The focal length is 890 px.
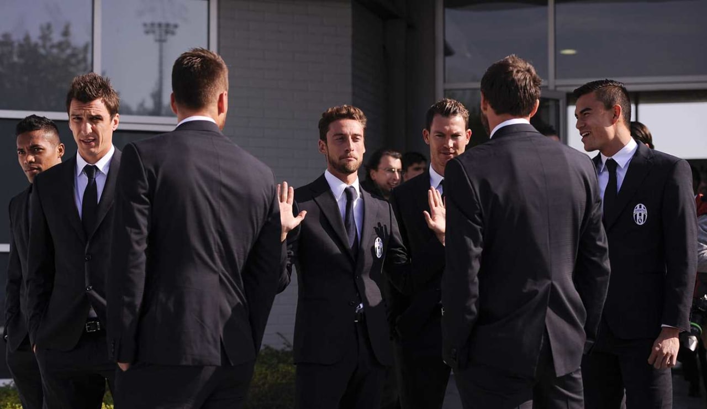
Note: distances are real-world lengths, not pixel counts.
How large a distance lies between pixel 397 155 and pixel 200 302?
456 centimetres

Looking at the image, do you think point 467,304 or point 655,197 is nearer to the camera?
point 467,304

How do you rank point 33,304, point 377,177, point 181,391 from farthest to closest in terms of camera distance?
point 377,177, point 33,304, point 181,391

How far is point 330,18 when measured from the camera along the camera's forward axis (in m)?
9.05

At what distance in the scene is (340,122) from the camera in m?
4.49

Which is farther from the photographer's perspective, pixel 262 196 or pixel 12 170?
pixel 12 170

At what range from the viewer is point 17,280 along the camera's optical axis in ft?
16.2

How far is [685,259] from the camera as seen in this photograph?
4168mm

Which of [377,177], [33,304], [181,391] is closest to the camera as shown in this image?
[181,391]

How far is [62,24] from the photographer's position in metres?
8.30

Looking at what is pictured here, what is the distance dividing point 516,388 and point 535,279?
431 mm

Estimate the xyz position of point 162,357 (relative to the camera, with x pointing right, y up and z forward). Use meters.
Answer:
(-0.70, -0.56, 3.24)

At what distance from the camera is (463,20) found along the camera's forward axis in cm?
1020

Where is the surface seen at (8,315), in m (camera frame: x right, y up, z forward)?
(-1.89, -0.60, 4.87)

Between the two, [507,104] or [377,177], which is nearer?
[507,104]

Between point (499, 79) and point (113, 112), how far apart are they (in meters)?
1.98

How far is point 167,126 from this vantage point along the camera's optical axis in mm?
8562

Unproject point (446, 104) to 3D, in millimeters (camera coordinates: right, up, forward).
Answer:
(508, 550, 4898)

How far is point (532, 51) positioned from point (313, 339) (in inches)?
263

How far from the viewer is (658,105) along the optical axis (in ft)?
33.0

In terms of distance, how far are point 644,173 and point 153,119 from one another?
211 inches

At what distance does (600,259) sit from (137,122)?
5.75m

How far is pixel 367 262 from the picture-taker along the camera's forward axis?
14.3ft
